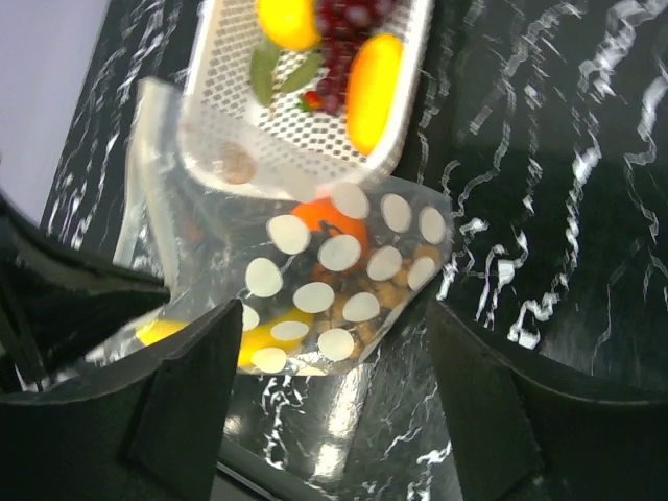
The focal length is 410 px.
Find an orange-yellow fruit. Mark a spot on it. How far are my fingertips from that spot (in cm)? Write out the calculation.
Where the fingertips would meet: at (333, 308), depth ≈ 14.9 cm
Orange-yellow fruit: at (374, 72), depth ≈ 36.6 cm
Forward = object depth - fingertip depth = 36.6 - 14.9 = 21.7 cm
Right of the fingertips ≈ 3.4 cm
Down from the fingertips ≈ -18.3 cm
Total distance = sqrt(forward^2 + right^2 + down^2) = sqrt(21.7^2 + 3.4^2 + (-18.3)^2) = 28.6 cm
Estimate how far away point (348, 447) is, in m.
0.392
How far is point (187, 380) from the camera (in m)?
0.096
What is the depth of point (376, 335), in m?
0.350
